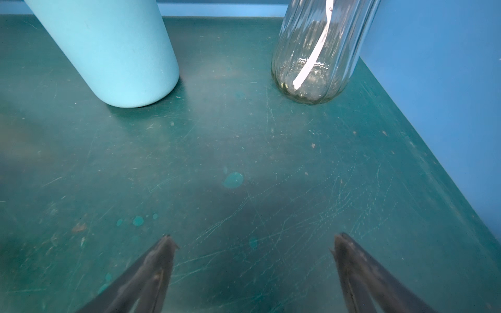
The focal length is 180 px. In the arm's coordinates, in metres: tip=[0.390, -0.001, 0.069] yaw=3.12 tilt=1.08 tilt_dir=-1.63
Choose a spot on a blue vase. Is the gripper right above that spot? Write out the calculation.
Blue vase: at (110, 36)
Going straight down, the gripper lands at: (246, 258)
Gap right in the picture ≈ -0.122 m
Gap up in the picture ≈ 0.140 m
Picture right, in the arm's axes = (cos(yaw), sin(yaw)) = (cos(3.12), sin(3.12)) = (-1.000, 0.022)
Picture up, in the arm's axes = (-sin(yaw), cos(yaw)) = (-0.022, -1.000)
Move = gap right × picture right + gap up × picture up = -0.122 × (-1.000, 0.022) + 0.140 × (-0.022, -1.000) = (0.119, -0.143) m
Goal = tip + move = (0.390, -0.001) + (0.119, -0.143) = (0.509, -0.144) m
Length of the move = √(0.119² + (-0.143)²) = 0.186 m
Lined up (within 0.02 m)? 0.186 ≥ 0.02, so no
